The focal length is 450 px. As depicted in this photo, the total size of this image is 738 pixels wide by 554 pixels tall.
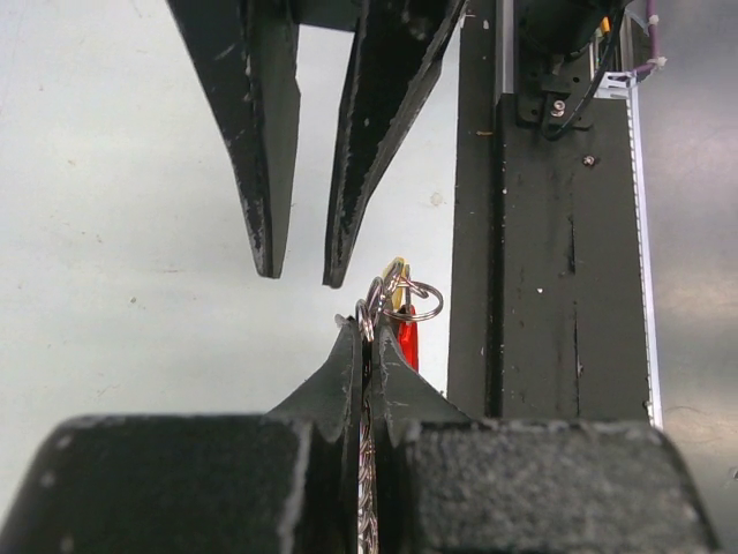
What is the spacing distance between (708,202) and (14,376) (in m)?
0.581

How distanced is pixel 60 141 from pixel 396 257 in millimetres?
297

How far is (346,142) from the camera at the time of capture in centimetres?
10.6

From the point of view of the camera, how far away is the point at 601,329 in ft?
1.176

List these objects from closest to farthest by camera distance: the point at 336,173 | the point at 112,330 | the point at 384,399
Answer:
the point at 384,399, the point at 336,173, the point at 112,330

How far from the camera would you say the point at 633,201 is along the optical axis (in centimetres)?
38.9

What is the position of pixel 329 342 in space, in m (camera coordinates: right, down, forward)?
(-0.034, 0.047, 0.346)

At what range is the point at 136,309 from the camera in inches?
13.51

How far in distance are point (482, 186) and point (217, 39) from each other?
0.334 metres

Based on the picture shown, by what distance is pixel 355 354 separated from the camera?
0.115 m

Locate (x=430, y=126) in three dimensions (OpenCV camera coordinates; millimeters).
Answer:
(51, -137, 399)

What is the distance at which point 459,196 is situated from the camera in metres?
0.392

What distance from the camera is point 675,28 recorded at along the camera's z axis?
17.46 inches

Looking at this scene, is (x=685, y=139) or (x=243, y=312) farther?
(x=685, y=139)

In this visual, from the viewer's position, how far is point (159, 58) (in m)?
0.400

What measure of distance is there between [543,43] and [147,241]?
1.261 ft

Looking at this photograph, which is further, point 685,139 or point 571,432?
point 685,139
